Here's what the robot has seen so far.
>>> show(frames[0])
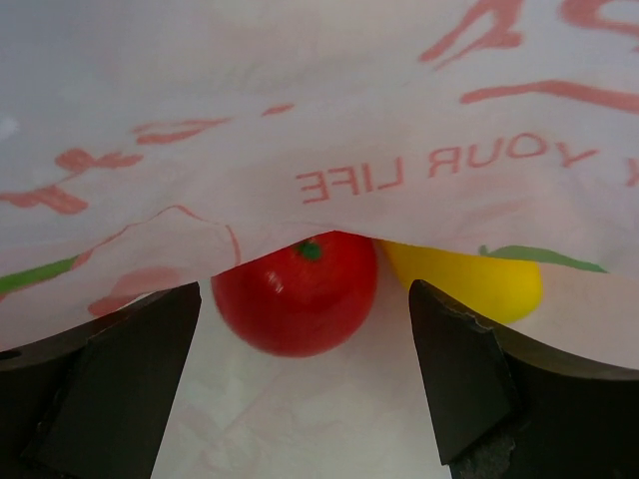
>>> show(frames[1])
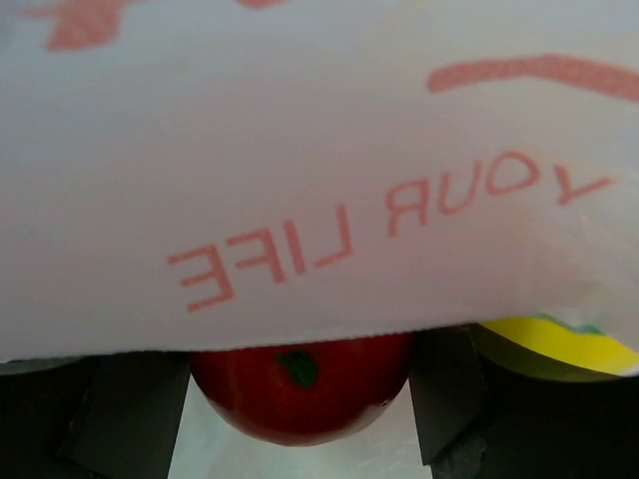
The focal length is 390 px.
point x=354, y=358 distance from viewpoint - 7.5cm
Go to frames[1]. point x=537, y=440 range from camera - 2.9cm
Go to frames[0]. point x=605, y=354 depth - 17.4cm
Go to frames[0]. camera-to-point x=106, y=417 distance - 8.6cm
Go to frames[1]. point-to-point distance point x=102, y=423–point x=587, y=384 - 4.8cm
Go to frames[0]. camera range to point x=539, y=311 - 18.4cm
